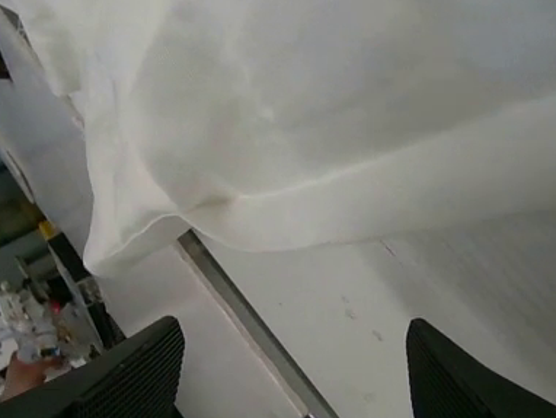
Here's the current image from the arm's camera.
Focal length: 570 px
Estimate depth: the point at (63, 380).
9.7 cm.

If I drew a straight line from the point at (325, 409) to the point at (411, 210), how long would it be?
The distance is about 20.5 cm.

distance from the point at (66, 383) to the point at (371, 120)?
Straight line: 10.6 cm.

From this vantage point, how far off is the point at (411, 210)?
Roughly 16.7 cm.

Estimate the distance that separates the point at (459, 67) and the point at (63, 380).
Best guess: 10.3 cm.

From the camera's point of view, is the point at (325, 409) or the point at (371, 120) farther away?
The point at (325, 409), by depth.

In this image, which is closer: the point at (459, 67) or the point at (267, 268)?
The point at (459, 67), by the look of it.

